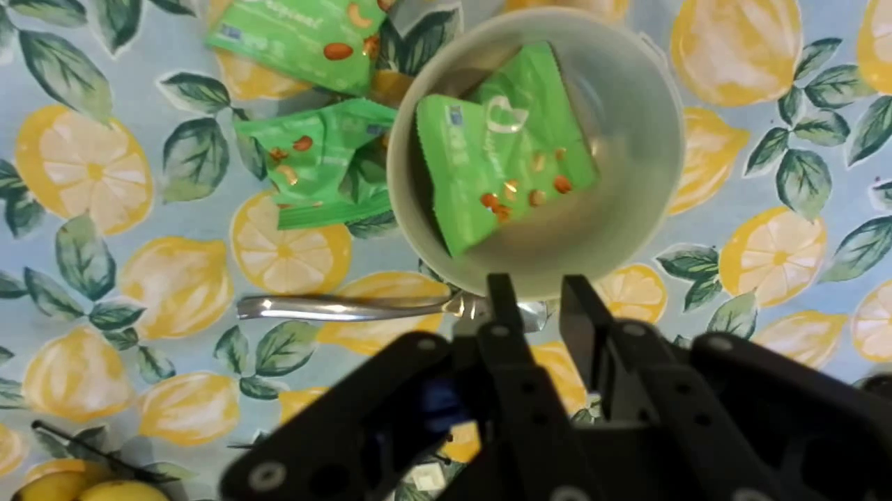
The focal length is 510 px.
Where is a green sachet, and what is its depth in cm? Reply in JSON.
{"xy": [481, 163], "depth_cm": 25.3}
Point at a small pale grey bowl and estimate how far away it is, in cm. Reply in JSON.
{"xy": [644, 175], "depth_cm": 26.9}
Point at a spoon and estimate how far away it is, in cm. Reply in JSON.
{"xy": [355, 307], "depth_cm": 34.3}
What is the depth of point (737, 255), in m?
0.352
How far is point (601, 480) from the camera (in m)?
0.083
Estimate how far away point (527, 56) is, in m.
0.255
